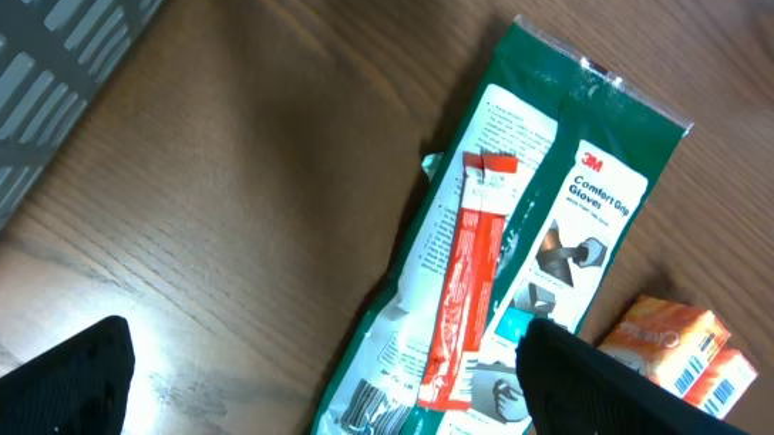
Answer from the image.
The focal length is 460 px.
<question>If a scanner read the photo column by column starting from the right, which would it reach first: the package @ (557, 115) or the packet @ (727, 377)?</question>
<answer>The packet</answer>
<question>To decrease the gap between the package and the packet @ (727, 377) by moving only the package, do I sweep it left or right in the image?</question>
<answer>Right</answer>
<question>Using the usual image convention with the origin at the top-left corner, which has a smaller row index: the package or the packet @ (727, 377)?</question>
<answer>The package</answer>
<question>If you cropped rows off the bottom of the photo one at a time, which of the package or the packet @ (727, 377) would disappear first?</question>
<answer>The packet</answer>
